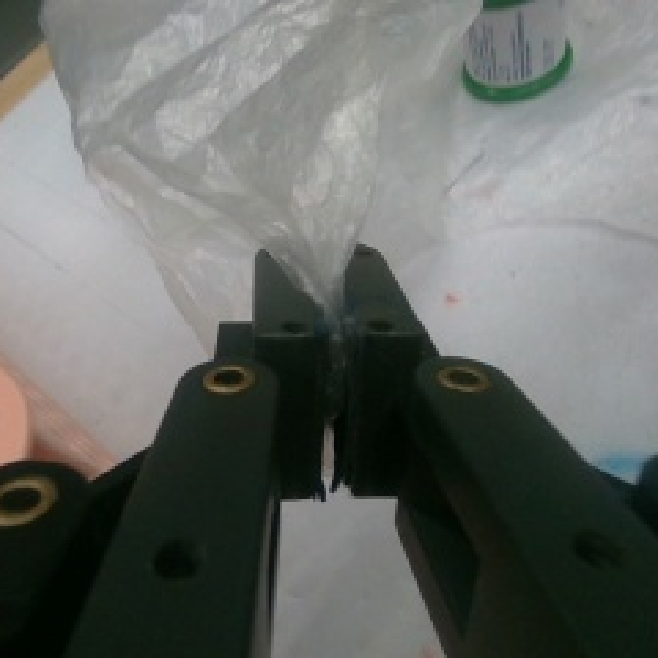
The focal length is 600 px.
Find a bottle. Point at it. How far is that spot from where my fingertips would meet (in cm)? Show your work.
Where the fingertips would meet: at (309, 304), depth ≈ 10.8 cm
Bottle: at (516, 47), depth ≈ 20.2 cm
Forward = object depth - fingertip depth = 20.2 - 10.8 = 9.4 cm
Right of the fingertips ≈ 7.5 cm
Down from the fingertips ≈ -9.2 cm
Straight-line distance = √(forward² + right² + down²) = √(9.4² + 7.5² + (-9.2)²) = 15.1 cm
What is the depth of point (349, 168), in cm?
13.3
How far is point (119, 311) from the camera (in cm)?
23.5
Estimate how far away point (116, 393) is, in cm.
21.3
